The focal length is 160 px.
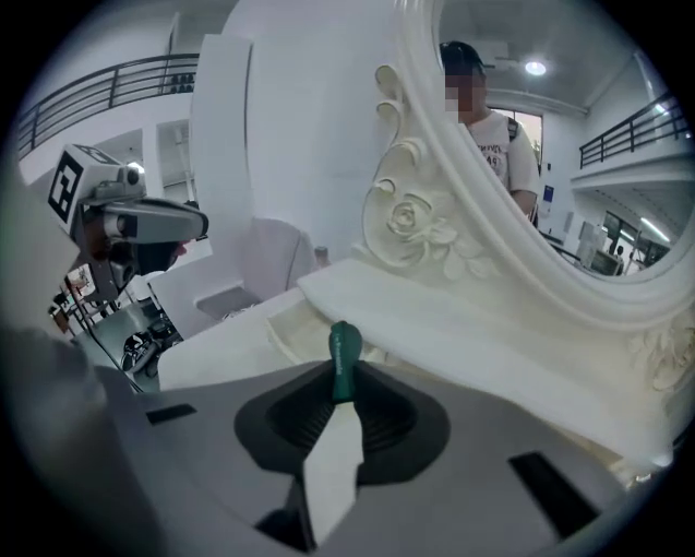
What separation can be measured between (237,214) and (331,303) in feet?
2.513

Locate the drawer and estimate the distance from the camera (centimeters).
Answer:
(283, 328), 23.0 centimeters

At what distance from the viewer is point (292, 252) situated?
0.468 metres

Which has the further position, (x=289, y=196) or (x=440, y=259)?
(x=289, y=196)

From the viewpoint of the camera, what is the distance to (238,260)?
74.7 cm

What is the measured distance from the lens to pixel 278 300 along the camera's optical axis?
0.360 metres

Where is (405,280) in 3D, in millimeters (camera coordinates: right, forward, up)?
(92, 254, -3)

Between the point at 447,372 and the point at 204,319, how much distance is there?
3.400 feet

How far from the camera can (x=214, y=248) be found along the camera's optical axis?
2.138ft

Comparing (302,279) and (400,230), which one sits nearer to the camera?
(400,230)

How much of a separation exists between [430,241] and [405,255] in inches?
1.69

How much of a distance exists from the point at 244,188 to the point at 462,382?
3.130 ft

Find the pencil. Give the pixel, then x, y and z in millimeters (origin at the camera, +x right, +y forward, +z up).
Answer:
[344, 358], at (-2, 103, -53)

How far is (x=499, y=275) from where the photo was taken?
15.9 centimetres

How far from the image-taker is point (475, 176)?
0.132 meters

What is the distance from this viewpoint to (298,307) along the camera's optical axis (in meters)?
0.243

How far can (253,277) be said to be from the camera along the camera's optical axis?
2.323 feet

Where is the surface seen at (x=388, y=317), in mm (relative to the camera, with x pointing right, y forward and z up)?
(48, 185, -45)

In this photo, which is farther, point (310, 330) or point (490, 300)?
point (310, 330)
